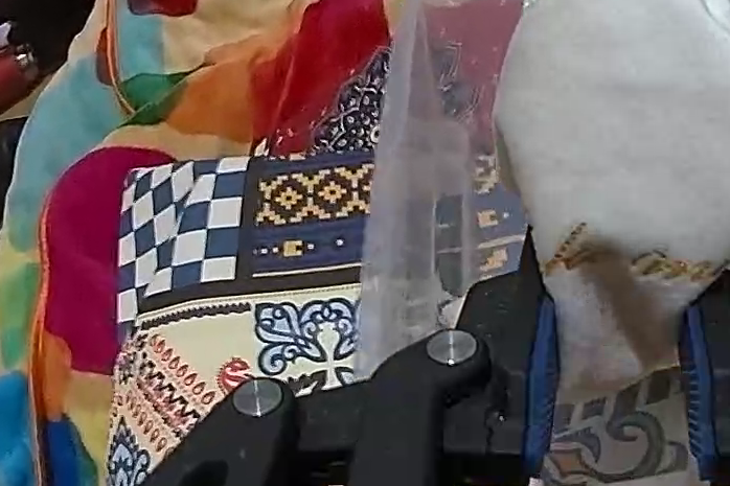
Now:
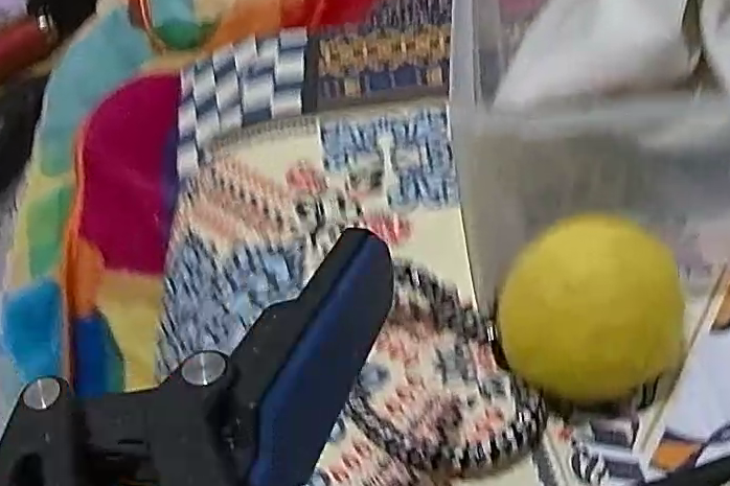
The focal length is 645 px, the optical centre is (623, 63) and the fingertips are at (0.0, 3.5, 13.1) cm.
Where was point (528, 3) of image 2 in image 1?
[502, 138]
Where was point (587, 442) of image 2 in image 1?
out of view
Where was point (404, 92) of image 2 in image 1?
[349, 264]
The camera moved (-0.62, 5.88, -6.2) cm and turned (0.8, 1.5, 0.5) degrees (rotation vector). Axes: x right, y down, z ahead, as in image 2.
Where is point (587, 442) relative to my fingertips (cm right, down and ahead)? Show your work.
Match in image 1: out of view, so can't triangulate
Depth by eye ≈ 14.8 cm
Right of the camera ≈ -1.0 cm
Down from the camera ≈ 10.0 cm
Offset = (right, down, depth) − fingertips = (-1.0, 10.0, 14.8) − (0.0, 3.5, 13.1) = (-1.0, 6.5, 1.7) cm
Between the fingers? no
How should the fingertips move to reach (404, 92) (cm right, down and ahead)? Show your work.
Match in image 1: (349, 264)
Lens distortion: too large to triangulate
Depth by eye ≈ 25.8 cm
Right of the camera ≈ -9.2 cm
Down from the camera ≈ 1.2 cm
Offset = (right, down, depth) − fingertips = (-9.2, 1.2, 25.8) − (0.0, 3.5, 13.1) = (-9.2, -2.3, 12.7) cm
Between the fingers? no
